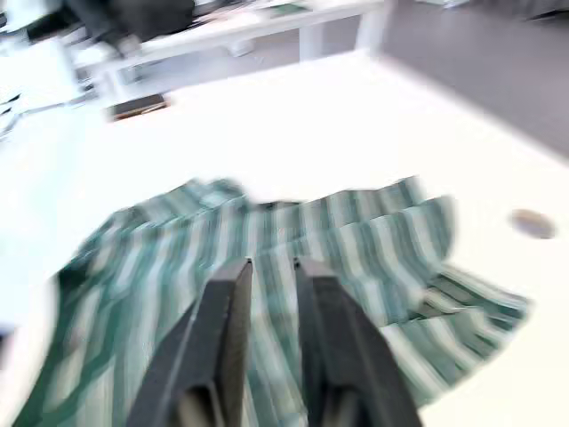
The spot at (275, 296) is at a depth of 10 in.
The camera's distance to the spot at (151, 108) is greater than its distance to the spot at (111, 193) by 8 in.
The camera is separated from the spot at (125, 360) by 9 in.
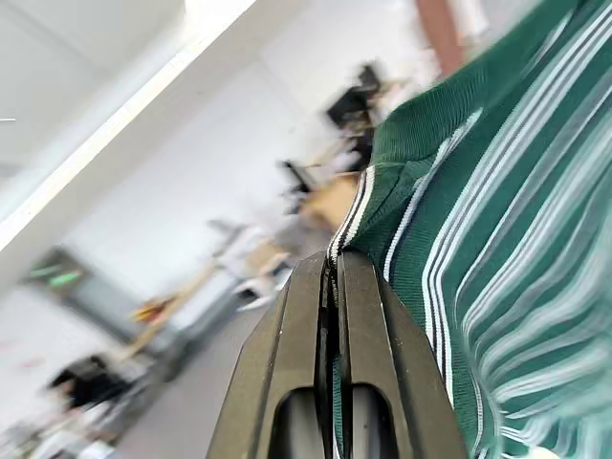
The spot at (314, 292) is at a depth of 3 in.
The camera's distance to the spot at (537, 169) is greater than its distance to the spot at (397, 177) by 2 in.
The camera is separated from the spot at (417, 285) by 4 in.
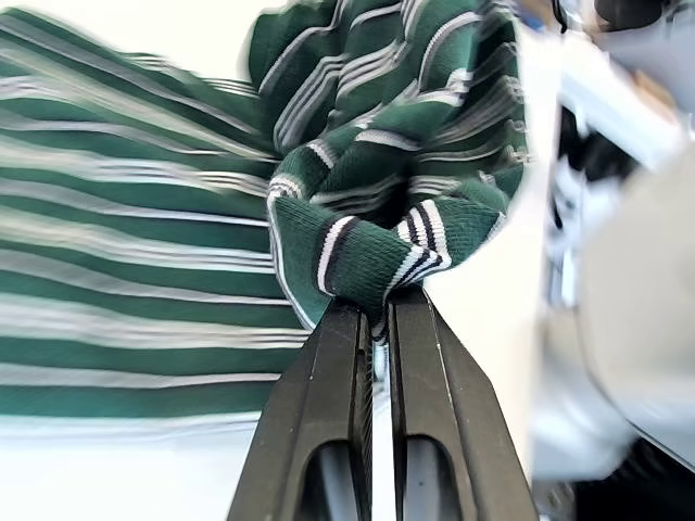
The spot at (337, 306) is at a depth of 3 in.
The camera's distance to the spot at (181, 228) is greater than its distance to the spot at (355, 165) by 3 in.
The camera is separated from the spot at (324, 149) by 5 in.
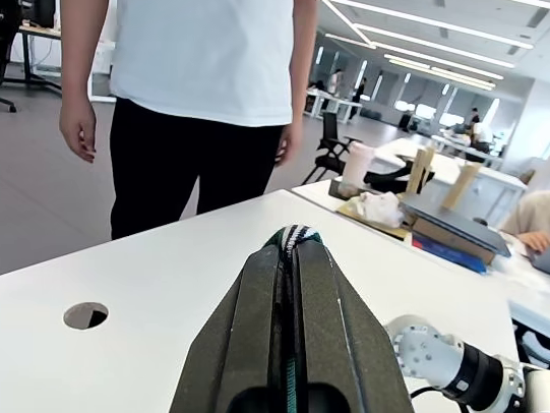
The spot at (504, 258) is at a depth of 45 in.
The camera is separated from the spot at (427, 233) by 41 in.
